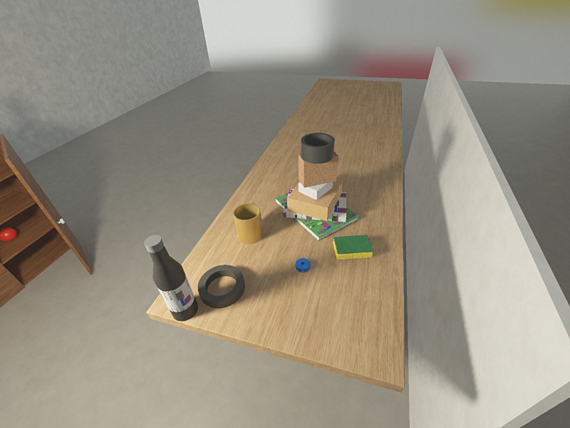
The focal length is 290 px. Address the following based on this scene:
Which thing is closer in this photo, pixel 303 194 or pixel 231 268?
pixel 231 268

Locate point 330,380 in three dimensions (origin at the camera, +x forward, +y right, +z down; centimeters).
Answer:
(117.6, 18.8, 68.0)

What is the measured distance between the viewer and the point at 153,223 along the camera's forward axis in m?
1.981

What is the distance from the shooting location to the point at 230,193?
221.7 cm

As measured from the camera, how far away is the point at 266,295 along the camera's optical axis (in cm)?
70.2

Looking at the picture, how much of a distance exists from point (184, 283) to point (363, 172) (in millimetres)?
783

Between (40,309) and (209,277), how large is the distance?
4.466 feet

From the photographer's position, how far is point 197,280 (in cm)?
74.5

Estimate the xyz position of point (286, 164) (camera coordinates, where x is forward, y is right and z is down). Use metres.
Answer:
(1.181, 0.007, -0.203)

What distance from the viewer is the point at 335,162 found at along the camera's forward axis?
32.40 inches

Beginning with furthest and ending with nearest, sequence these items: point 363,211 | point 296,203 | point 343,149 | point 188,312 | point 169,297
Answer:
point 343,149
point 363,211
point 296,203
point 188,312
point 169,297

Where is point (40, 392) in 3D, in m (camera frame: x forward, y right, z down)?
(1.185, -1.005, 0.735)

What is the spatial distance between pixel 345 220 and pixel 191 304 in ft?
1.602

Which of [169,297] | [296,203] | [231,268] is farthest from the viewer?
[296,203]

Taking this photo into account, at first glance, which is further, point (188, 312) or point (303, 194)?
point (303, 194)

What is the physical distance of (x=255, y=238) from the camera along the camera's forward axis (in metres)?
0.830

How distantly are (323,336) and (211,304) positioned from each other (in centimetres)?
26.5

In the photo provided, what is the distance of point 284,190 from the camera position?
103.8cm

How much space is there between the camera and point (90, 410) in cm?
112.8

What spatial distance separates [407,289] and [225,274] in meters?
1.085

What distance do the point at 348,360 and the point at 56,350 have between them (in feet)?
4.687

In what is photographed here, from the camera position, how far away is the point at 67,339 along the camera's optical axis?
4.460 ft

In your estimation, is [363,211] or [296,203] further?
[363,211]
